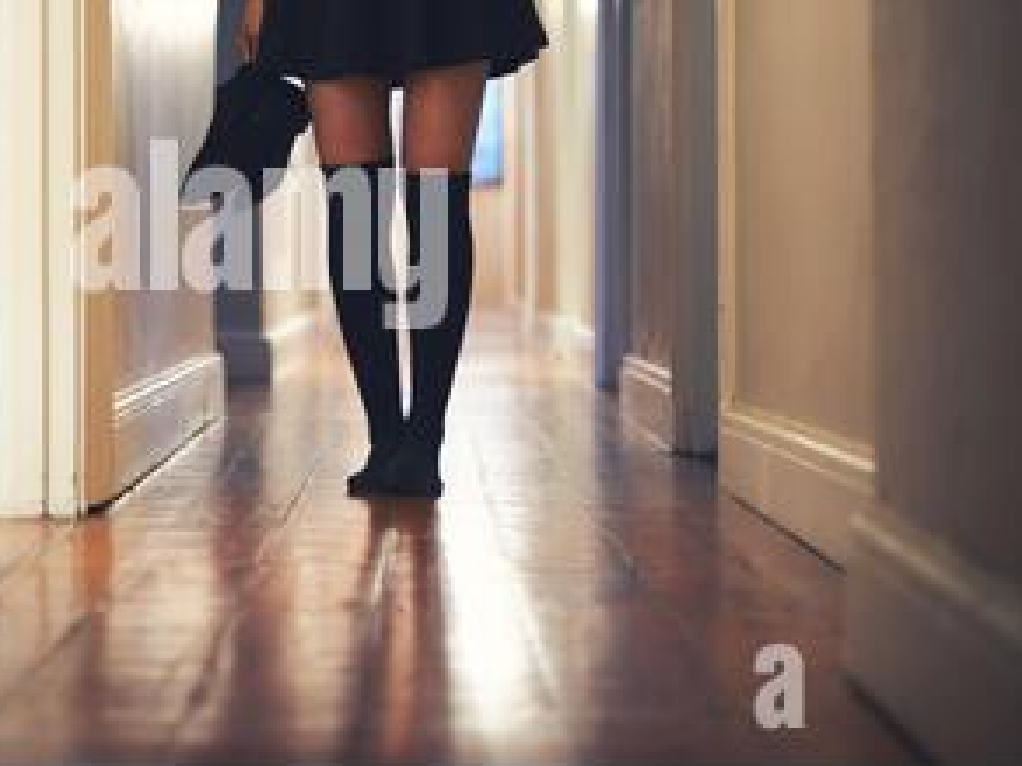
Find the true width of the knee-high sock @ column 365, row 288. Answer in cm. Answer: About 9.2cm, judging by the image.
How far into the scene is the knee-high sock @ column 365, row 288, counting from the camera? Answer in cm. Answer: Its depth is about 419.2cm.
